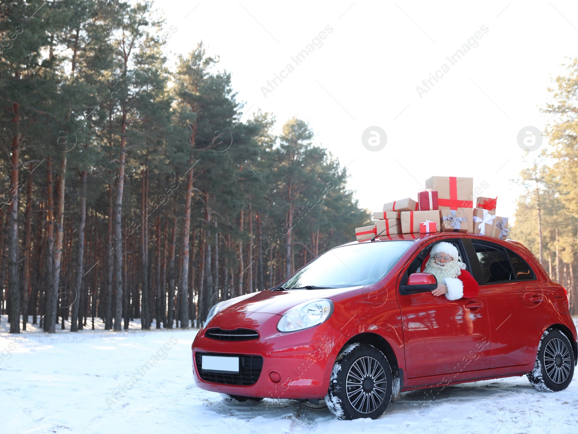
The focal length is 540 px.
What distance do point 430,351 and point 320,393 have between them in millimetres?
1279

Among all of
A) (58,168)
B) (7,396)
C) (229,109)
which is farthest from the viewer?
(229,109)

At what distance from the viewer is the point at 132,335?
2027cm

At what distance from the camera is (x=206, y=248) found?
36459 millimetres

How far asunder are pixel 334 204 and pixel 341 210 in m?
2.89

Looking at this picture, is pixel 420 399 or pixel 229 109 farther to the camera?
pixel 229 109

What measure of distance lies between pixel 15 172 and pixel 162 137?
773 centimetres

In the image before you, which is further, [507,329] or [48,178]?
[48,178]

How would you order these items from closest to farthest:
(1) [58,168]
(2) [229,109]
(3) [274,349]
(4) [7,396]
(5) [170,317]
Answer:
(3) [274,349]
(4) [7,396]
(1) [58,168]
(2) [229,109]
(5) [170,317]

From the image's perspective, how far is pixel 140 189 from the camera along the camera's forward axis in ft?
117

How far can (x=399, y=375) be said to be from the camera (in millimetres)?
5075

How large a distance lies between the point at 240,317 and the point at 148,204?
31.8 m

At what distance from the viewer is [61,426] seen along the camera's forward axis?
4.64 m

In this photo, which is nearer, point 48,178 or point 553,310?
point 553,310

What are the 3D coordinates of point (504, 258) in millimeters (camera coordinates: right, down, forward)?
(2546, 492, 6405)

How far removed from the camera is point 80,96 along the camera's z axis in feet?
64.7

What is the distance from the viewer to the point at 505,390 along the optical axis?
6451 millimetres

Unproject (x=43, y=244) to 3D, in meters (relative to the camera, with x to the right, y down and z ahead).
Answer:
(-17.29, 1.94, 38.66)

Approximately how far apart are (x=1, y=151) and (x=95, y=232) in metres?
13.7

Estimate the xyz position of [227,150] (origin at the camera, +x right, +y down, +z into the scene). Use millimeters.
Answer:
(-3454, -3738, 30507)

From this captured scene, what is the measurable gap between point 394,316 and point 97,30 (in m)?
22.1

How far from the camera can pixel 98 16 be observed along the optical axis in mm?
26120

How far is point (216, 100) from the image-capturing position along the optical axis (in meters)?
31.2
